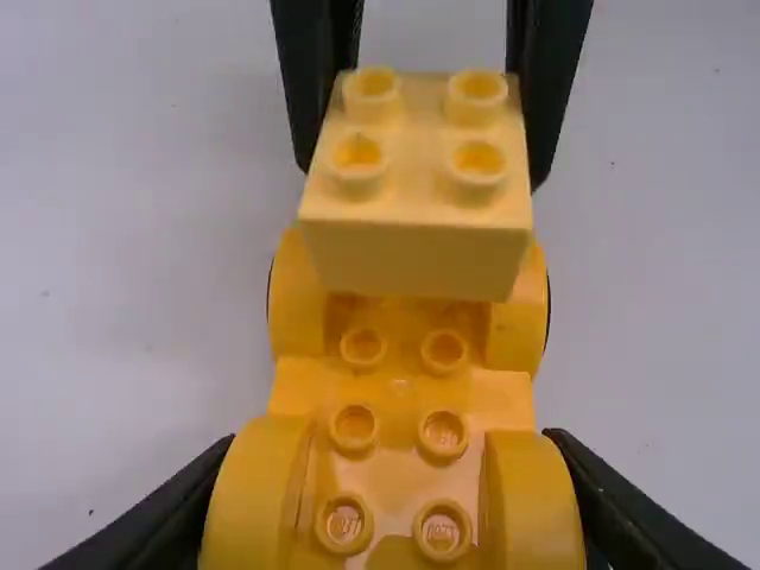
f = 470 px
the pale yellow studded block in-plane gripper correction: Right: 0.003 m and up: 0.054 m.
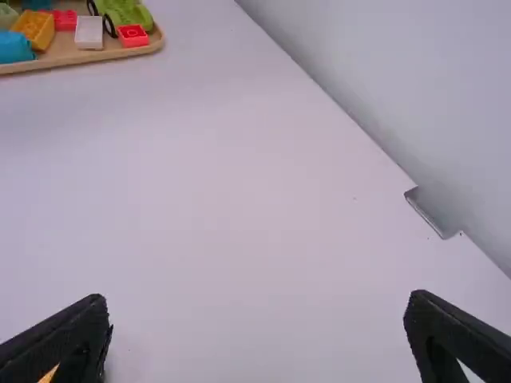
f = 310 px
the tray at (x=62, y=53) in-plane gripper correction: Left: 0.249 m and up: 0.063 m.
